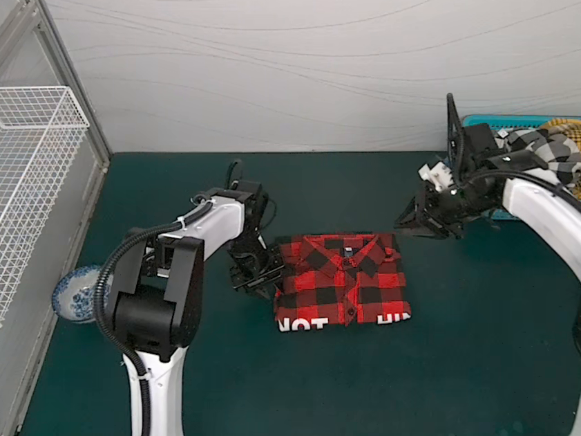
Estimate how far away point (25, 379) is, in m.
0.933
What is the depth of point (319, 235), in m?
1.019
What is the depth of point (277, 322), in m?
0.935
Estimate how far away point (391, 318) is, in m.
0.933
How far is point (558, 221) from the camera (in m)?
0.596
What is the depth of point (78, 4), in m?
0.980
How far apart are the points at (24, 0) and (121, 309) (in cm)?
69.9
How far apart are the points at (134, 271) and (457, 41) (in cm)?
79.1
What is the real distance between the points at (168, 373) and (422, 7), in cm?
79.4
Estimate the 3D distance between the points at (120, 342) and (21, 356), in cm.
49.6
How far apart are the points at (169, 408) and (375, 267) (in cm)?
48.7
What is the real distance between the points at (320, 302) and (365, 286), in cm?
9.2
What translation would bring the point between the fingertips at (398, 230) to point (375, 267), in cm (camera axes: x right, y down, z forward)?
-3.3, 7.9, 8.6
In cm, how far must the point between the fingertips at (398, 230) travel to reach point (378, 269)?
12.5
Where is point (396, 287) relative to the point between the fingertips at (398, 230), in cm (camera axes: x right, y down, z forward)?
0.4, 11.3, 5.7
